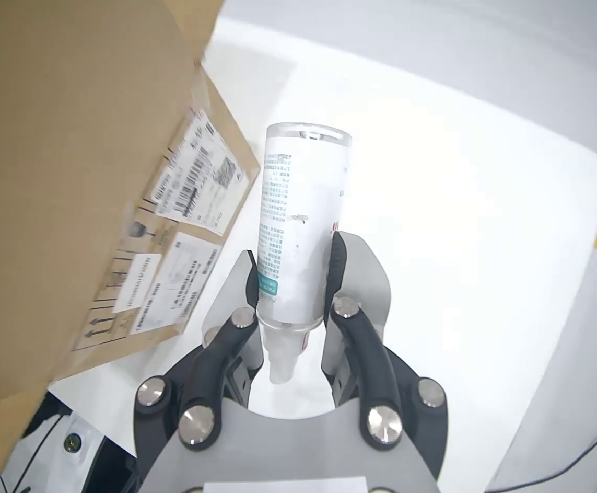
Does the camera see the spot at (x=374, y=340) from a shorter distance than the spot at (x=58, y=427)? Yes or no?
yes

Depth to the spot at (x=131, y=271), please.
About 189 mm.

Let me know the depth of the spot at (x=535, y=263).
About 270 mm from the camera.

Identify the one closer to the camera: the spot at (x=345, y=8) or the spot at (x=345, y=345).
Going with the spot at (x=345, y=345).

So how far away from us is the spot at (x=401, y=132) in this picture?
Its depth is about 303 mm.

